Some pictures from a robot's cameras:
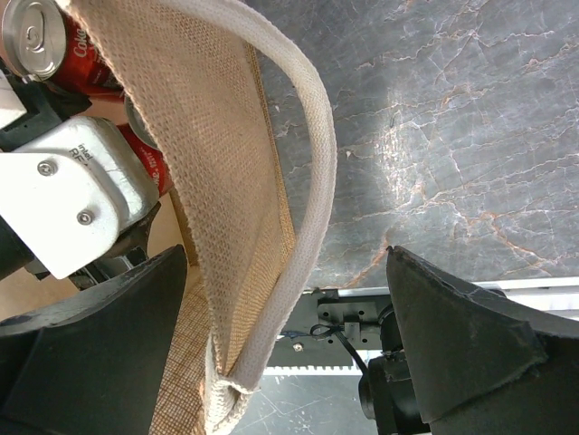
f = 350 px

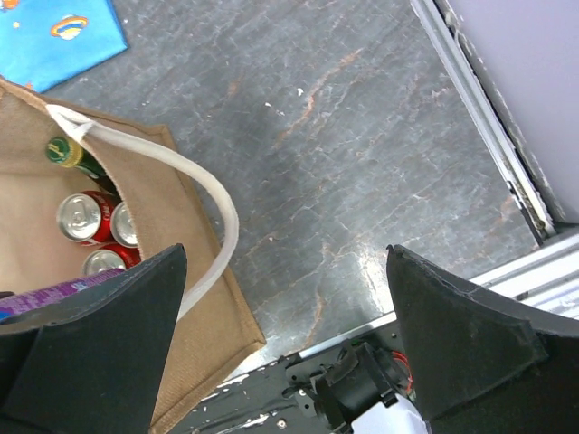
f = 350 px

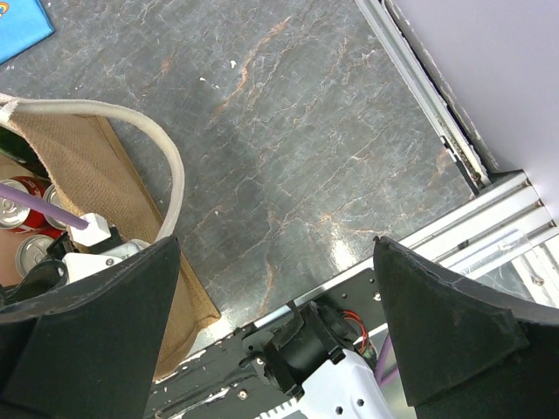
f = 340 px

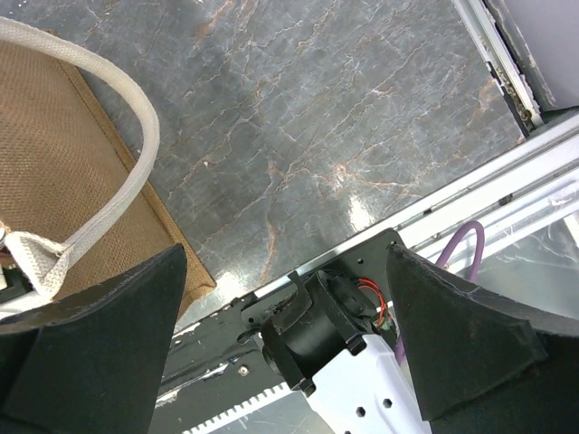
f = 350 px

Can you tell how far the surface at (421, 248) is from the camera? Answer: Looks like 0.382 metres.
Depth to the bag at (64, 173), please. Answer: Somewhere near 0.246 metres.
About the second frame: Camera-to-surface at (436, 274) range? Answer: Maybe 0.107 metres.
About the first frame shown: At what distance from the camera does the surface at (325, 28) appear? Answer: Around 0.296 metres.
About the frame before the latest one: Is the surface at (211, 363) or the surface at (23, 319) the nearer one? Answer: Looks like the surface at (23, 319).
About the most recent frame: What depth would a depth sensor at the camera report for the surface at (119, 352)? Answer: It's roughly 0.092 metres from the lens.
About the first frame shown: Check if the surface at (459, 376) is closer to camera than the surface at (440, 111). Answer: Yes
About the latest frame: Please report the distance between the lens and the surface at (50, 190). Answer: It's roughly 0.229 metres from the lens.
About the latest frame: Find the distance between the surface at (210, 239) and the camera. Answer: The surface at (210, 239) sits about 0.402 metres away.
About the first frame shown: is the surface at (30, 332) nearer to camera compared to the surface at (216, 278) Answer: Yes
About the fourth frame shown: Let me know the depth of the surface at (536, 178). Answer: About 0.362 metres.
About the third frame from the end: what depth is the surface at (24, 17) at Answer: About 0.527 metres.
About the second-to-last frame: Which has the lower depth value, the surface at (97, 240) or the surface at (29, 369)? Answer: The surface at (29, 369) is closer.
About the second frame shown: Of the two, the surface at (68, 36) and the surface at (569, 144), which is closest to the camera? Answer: The closer one is the surface at (569, 144).
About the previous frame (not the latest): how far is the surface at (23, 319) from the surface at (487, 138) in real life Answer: About 0.536 metres, straight-line.
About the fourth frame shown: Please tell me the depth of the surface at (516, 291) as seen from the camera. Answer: The depth is 0.375 metres.
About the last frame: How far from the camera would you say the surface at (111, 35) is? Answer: I'd say 0.383 metres.
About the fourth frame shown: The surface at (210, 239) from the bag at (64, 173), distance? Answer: About 0.179 metres.
